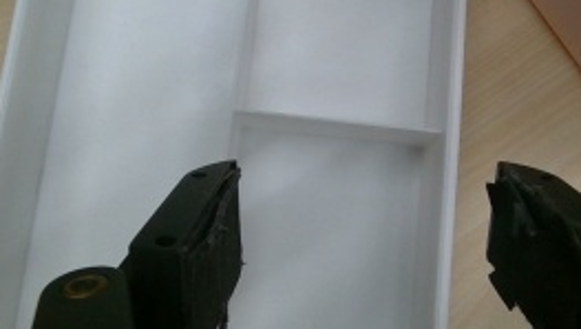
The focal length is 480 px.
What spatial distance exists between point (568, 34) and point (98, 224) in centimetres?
19.8

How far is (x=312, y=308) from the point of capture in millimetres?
180

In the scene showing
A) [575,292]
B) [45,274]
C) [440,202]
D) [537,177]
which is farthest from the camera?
[45,274]

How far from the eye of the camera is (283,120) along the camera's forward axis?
0.592ft

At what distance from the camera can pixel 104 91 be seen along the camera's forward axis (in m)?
0.196

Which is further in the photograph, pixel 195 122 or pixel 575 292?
pixel 195 122

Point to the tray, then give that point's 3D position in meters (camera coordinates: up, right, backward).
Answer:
(133, 76), at (0.035, -0.062, -0.197)

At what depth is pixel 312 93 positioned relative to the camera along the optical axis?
0.634 ft

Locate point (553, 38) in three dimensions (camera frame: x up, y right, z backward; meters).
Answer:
(0.053, 0.111, -0.195)

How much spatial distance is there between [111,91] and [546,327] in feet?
0.569

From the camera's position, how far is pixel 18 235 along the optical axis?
18.2cm

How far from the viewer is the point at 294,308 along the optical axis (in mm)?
180

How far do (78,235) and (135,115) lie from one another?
50 millimetres

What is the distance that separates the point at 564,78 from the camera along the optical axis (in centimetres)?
19.2

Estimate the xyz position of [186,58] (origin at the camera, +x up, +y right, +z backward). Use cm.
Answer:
(4.3, -4.1, -19.7)

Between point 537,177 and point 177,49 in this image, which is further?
point 177,49

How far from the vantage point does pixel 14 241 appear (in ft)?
0.587

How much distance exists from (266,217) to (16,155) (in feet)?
0.297
